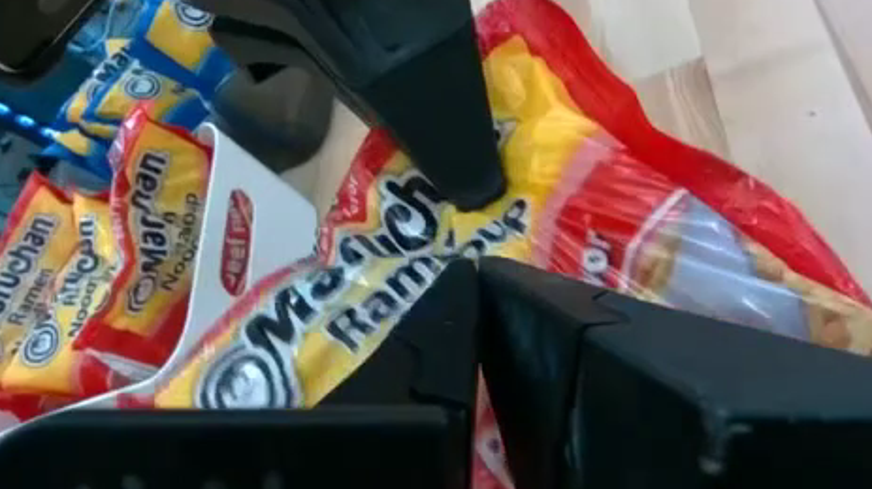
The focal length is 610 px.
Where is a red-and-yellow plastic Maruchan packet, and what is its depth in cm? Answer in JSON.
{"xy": [161, 158], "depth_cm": 30.0}
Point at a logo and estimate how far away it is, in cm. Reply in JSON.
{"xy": [245, 382], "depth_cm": 11.6}
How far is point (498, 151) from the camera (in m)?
0.13
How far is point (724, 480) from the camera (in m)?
0.04
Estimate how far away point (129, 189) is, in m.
0.29
